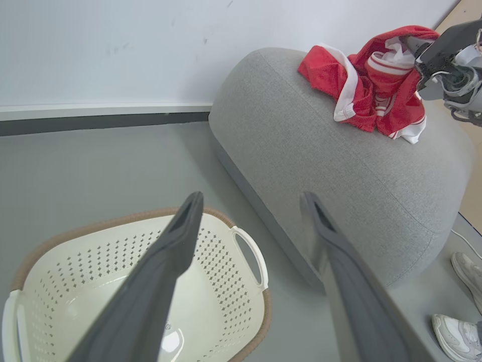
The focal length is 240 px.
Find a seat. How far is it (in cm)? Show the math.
Position in the image: (304, 151)
Edge pixels: (210, 127), (452, 226)
Apparent size = sqrt((452 - 210)^2 + (226 - 127)^2) = 261 px
Physical size ≈ 52.7 cm
Distance = focal length * physical size / apparent size = 240 * 52.7 / 261 = 48.5 cm
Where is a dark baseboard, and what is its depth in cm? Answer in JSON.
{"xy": [53, 125], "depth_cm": 50.4}
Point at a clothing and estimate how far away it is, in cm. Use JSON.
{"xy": [369, 86], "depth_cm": 42.5}
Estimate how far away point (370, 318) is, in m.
0.064
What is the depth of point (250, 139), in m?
0.514
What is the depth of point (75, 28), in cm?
40.0
